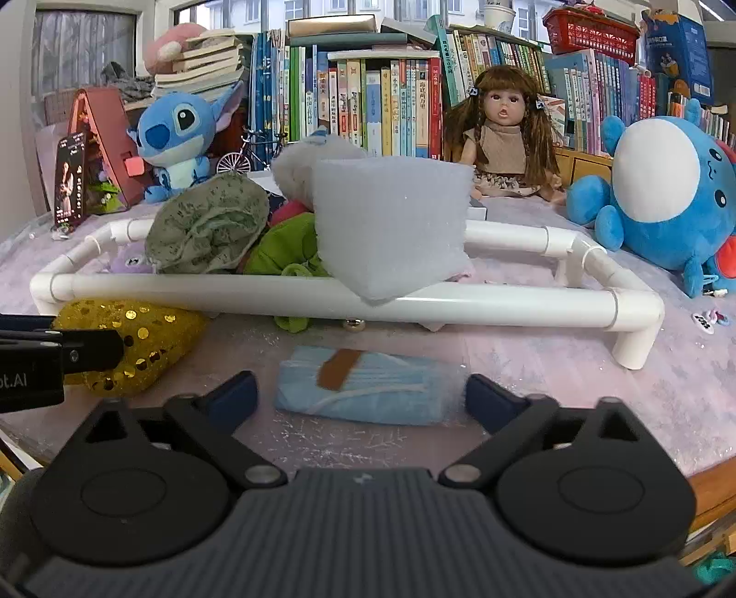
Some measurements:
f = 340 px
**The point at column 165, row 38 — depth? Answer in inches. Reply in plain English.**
The z-distance from the camera to the point at column 165, row 38 is 18.8 in.

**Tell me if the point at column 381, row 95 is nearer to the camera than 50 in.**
yes

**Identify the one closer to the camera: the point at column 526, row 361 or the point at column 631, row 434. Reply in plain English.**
Between the point at column 631, row 434 and the point at column 526, row 361, the nearer to the camera turns out to be the point at column 631, row 434.

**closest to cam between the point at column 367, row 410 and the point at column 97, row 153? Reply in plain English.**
Of the point at column 367, row 410 and the point at column 97, row 153, the camera is closer to the point at column 367, row 410.

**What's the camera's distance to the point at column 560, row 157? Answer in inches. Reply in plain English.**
From the viewpoint of this photo, the point at column 560, row 157 is 21.1 in away.

